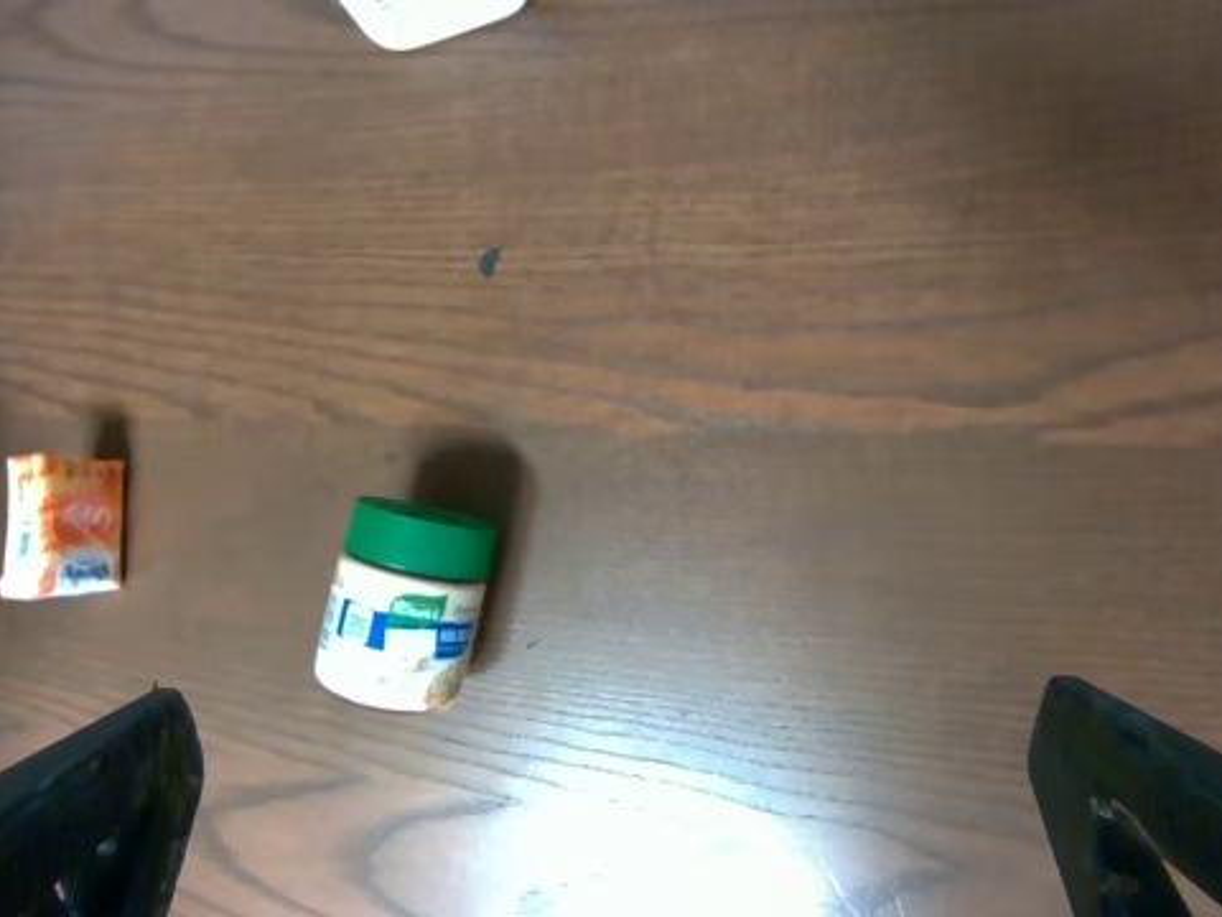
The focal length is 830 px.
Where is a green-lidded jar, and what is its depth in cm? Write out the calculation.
Position in the image: (418, 548)
Edge pixels: (331, 588), (474, 624)
Span in the image = sqrt((474 - 331)**2 + (624 - 588)**2) = 147 px
True span ~ 6.3 cm
Depth = focal length * true span / span in the image = 830 * 6.3 / 147 = 35.6 cm
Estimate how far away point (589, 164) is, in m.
0.407
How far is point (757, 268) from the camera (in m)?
0.380
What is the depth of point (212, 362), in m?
0.461
